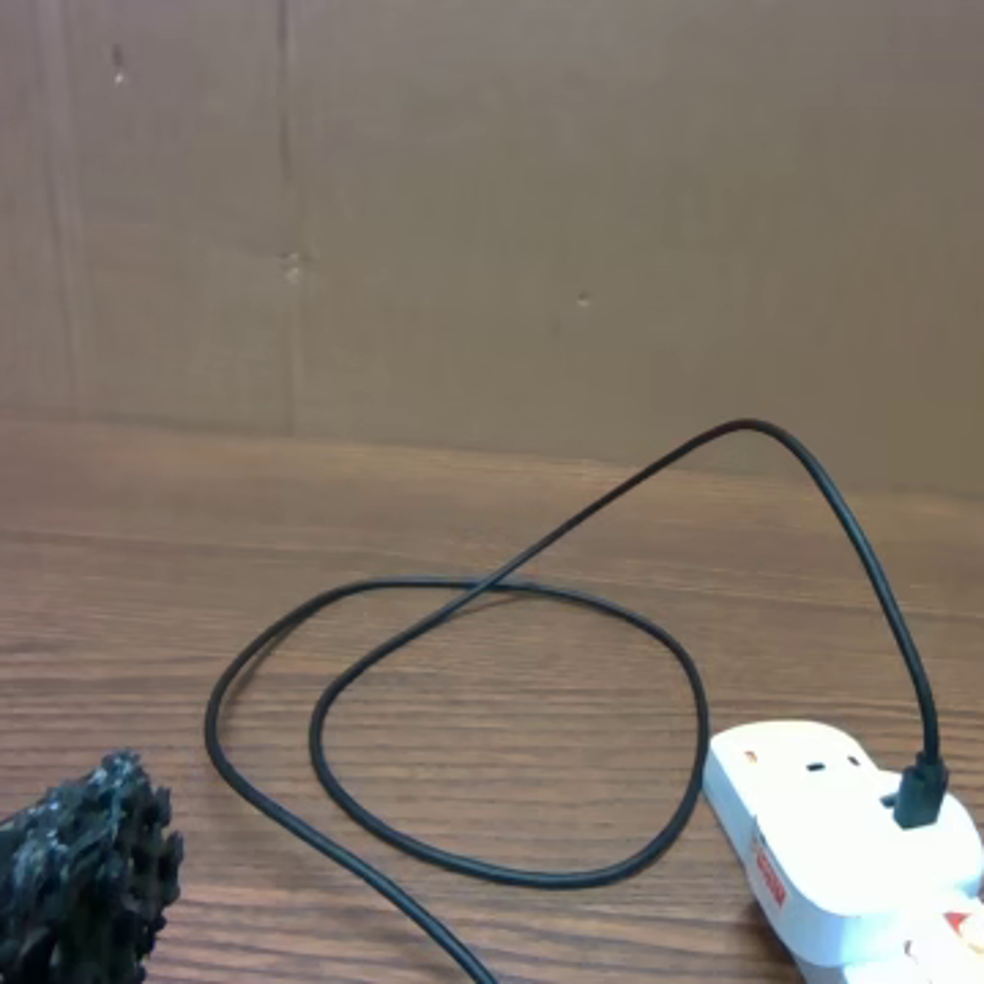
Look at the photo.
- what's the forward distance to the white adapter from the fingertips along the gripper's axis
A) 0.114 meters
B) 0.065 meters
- A
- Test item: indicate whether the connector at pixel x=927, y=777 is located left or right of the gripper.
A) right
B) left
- A
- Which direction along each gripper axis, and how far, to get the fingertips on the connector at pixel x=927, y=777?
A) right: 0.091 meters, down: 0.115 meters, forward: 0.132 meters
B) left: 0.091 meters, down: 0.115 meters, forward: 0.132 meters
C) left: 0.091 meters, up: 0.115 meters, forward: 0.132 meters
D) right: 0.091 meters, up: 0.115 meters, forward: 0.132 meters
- A
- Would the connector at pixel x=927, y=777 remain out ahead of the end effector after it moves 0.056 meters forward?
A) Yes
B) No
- A
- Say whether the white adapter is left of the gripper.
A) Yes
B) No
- B
